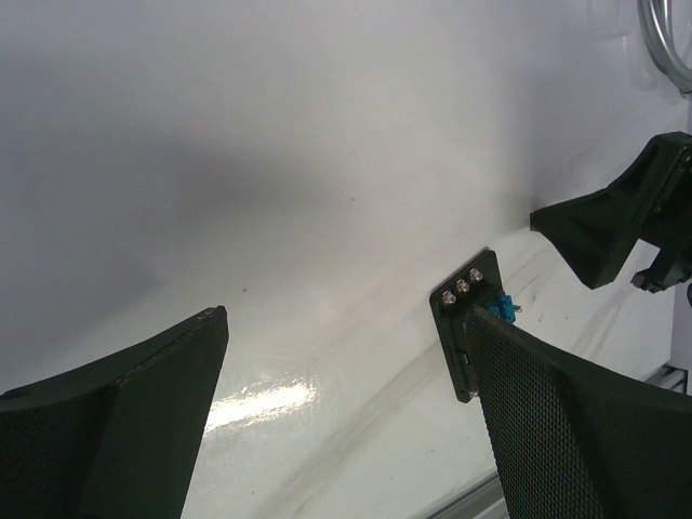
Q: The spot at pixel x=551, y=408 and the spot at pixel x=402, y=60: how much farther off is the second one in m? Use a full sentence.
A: The spot at pixel x=402, y=60 sits deeper in the scene than the spot at pixel x=551, y=408, by 0.152 m.
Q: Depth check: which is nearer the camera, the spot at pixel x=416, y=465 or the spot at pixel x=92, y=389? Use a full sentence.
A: From the camera's viewpoint, the closer of the spot at pixel x=416, y=465 and the spot at pixel x=92, y=389 is the spot at pixel x=92, y=389.
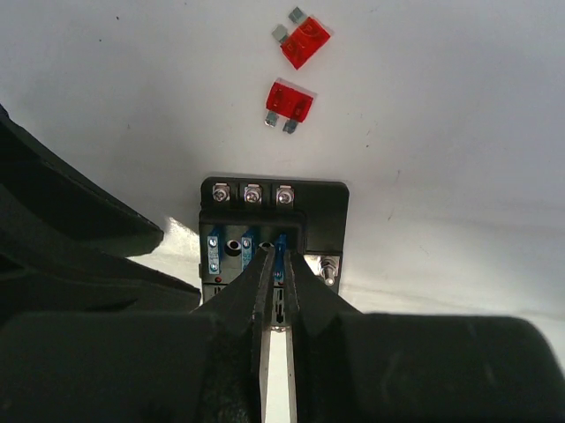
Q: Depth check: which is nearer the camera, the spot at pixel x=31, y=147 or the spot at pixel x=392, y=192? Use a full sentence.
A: From the camera's viewpoint, the closer of the spot at pixel x=31, y=147 and the spot at pixel x=392, y=192 is the spot at pixel x=31, y=147.
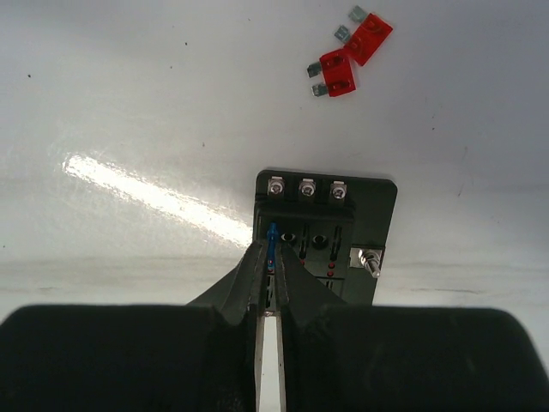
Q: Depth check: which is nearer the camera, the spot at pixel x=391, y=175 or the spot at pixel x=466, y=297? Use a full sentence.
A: From the camera's viewpoint, the closer of the spot at pixel x=391, y=175 and the spot at pixel x=466, y=297 is the spot at pixel x=391, y=175.
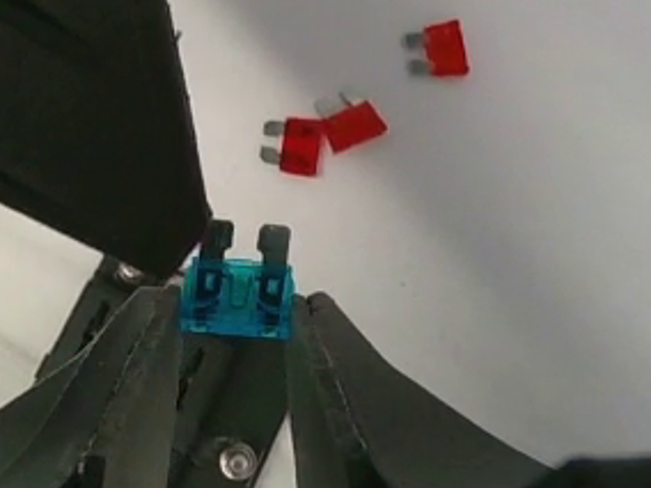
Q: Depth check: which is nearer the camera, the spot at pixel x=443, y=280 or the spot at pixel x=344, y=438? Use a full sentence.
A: From the camera's viewpoint, the closer of the spot at pixel x=443, y=280 and the spot at pixel x=344, y=438 is the spot at pixel x=344, y=438.
